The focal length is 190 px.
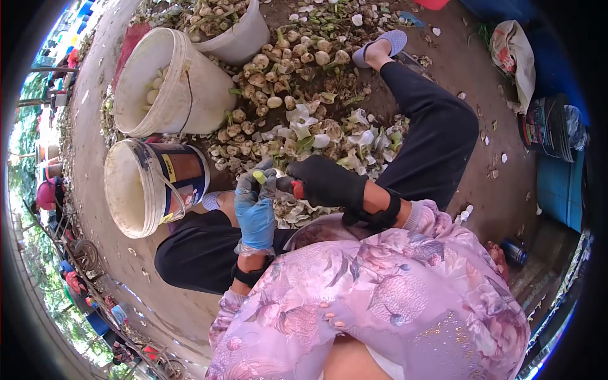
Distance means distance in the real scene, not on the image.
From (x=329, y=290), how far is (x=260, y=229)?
12.6cm

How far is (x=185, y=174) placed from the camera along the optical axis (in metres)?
0.552

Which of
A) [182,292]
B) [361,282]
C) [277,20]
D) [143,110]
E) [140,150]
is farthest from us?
[182,292]

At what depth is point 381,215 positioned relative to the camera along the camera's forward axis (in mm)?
250

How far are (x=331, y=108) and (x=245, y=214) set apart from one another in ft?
1.632

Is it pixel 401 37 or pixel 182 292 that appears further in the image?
pixel 182 292

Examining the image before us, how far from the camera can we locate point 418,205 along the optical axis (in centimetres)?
25.8

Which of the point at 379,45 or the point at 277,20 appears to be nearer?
the point at 379,45

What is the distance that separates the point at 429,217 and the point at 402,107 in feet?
1.031

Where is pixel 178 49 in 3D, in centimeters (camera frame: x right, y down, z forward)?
(-28.1, -32.3, 28.4)

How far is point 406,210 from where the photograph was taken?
0.249 meters

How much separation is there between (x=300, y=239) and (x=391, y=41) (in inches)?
26.60

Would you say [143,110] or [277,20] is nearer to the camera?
[143,110]

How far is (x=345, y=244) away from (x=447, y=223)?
17.0 centimetres

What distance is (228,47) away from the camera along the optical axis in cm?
43.0

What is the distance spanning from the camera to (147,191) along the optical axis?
0.385 meters

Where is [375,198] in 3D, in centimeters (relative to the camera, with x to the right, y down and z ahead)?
(9.6, 1.1, 24.1)

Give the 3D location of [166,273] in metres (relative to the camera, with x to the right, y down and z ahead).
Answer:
(-0.271, 0.166, 0.292)

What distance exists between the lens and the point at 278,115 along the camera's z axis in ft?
2.115

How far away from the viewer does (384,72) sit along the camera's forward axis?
1.460ft

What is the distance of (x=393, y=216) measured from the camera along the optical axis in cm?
24.9

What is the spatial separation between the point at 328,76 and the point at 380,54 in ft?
0.634

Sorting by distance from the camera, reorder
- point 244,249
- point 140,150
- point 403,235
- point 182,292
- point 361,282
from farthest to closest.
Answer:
point 182,292 → point 140,150 → point 244,249 → point 403,235 → point 361,282
